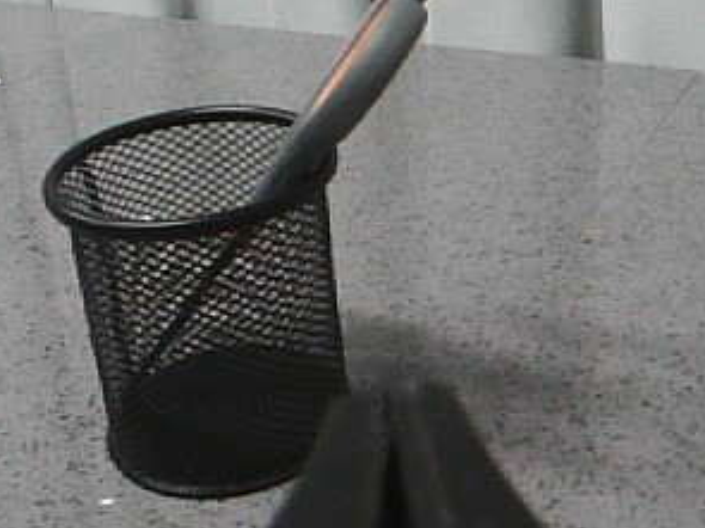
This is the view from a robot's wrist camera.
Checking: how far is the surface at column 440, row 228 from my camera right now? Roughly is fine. approx. 0.51 m
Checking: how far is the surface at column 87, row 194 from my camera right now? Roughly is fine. approx. 0.38 m
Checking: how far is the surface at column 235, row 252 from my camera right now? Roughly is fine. approx. 0.33 m
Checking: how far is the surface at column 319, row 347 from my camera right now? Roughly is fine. approx. 0.37 m
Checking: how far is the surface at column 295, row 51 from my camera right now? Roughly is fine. approx. 0.74 m
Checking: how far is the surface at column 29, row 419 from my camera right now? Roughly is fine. approx. 0.42 m
